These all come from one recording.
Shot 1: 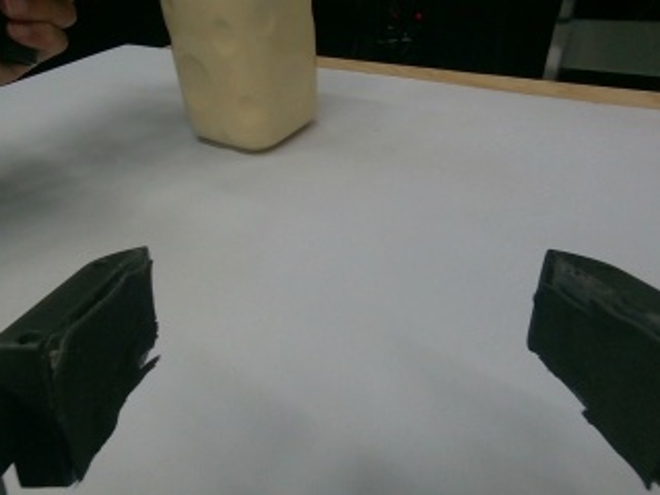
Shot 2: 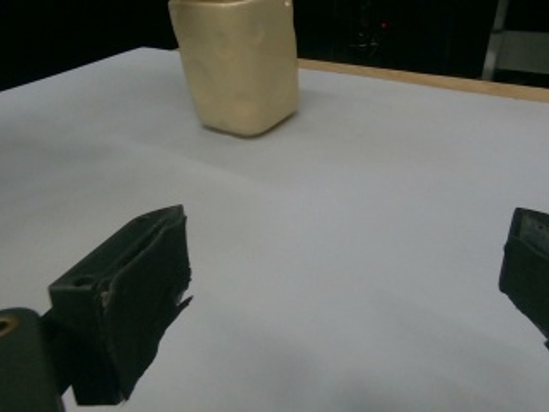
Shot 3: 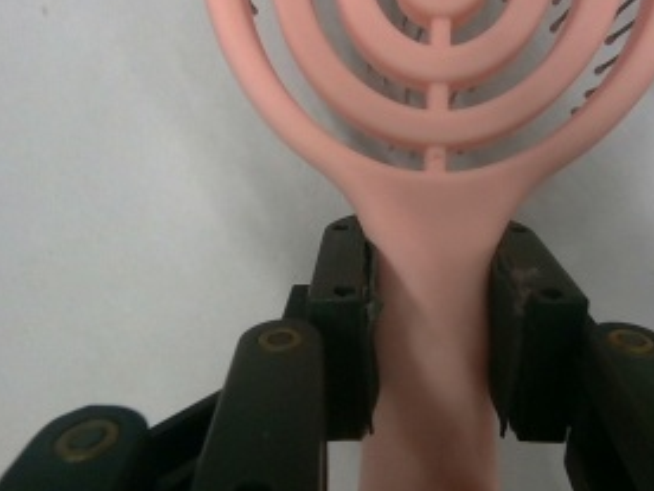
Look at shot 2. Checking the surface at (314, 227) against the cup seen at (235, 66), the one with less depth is the surface at (314, 227).
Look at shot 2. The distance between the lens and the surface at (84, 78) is 55.8 cm.
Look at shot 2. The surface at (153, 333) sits 7.9 cm from the camera.
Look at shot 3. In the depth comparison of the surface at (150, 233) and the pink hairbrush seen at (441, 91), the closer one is the pink hairbrush seen at (441, 91).
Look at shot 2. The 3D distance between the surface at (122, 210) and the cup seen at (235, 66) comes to 13.9 cm.
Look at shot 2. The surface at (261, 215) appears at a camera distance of 24.9 cm.
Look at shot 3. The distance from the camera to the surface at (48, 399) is 12.1 cm.
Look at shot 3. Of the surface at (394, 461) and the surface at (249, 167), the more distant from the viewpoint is the surface at (249, 167).
